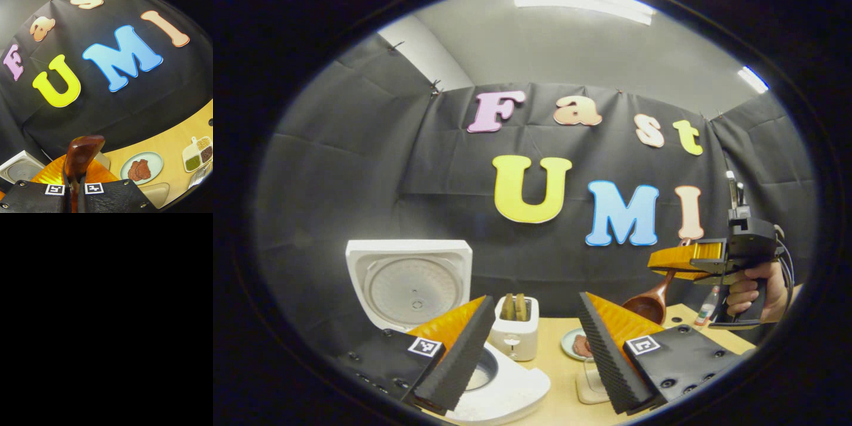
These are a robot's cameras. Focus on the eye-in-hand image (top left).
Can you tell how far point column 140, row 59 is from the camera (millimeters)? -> 473 millimeters.
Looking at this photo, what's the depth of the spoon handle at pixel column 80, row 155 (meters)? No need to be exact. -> 0.07 meters.
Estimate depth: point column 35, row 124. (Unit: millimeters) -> 646 millimeters.
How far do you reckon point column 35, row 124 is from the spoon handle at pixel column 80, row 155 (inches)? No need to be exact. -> 30 inches.
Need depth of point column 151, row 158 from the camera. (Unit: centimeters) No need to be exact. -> 44 centimeters.
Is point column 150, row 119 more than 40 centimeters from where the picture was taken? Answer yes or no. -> Yes.
